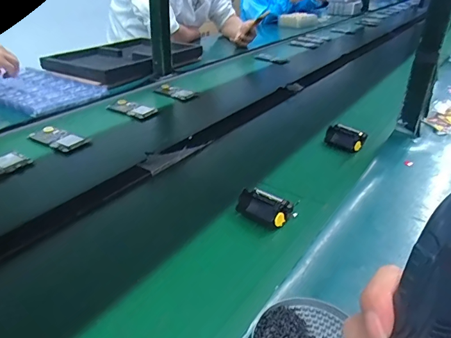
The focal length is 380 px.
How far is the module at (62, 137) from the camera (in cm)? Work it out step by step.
Edges: (28, 136), (90, 141)
Actual size ≈ 12.4 cm
Apparent size = √((90 − 28)² + (141 − 136)²) = 62 px
Depth = focal length × actual size ÷ apparent size = 380 × 12.4 ÷ 62 = 76.0 cm
